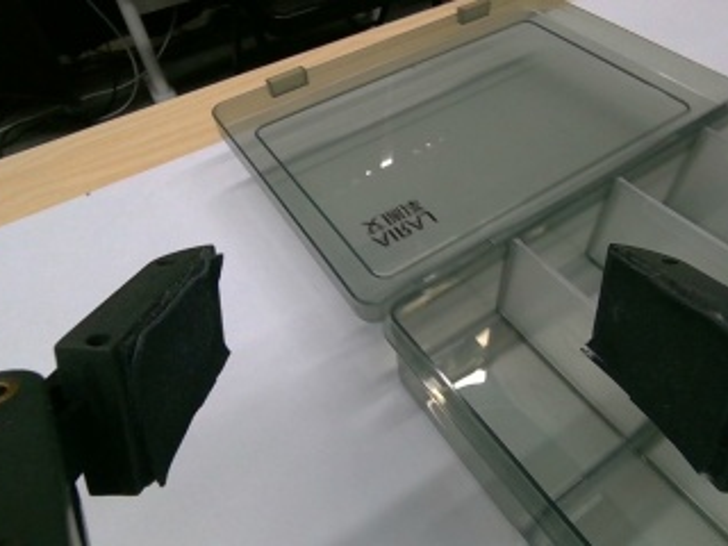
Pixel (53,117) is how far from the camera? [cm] 146.5 centimetres.
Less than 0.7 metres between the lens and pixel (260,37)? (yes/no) No.
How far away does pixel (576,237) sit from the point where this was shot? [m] 0.199 metres.
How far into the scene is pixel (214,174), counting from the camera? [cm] 25.5 centimetres.
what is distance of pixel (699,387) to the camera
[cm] 7.0 centimetres.
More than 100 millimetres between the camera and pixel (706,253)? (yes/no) Yes.
